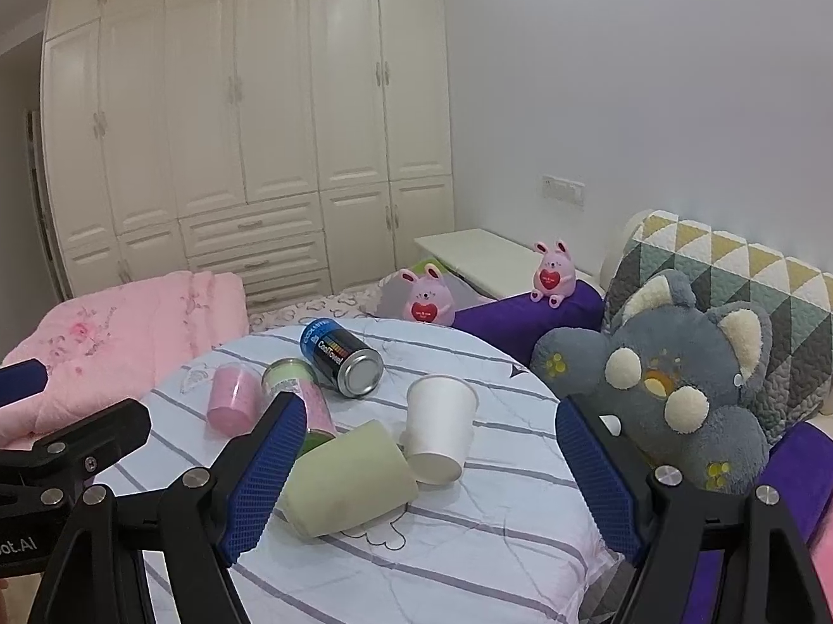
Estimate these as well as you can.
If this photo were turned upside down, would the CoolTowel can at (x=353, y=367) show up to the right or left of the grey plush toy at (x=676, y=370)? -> right
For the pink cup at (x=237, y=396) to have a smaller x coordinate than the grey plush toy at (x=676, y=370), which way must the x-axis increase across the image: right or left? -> right
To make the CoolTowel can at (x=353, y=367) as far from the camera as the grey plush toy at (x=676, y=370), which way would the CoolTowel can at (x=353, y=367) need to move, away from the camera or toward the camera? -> away from the camera
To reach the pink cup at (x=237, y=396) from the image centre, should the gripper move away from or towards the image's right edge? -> away from
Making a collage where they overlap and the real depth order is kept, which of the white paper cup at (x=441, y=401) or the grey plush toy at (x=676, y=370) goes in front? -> the white paper cup
